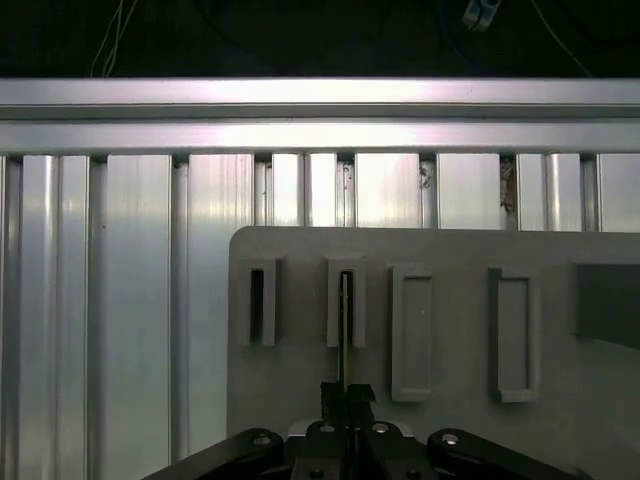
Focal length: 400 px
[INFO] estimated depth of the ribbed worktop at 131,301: 18.8 cm
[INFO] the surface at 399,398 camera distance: 16.9 cm
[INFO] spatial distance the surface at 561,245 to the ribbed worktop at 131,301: 20.4 cm
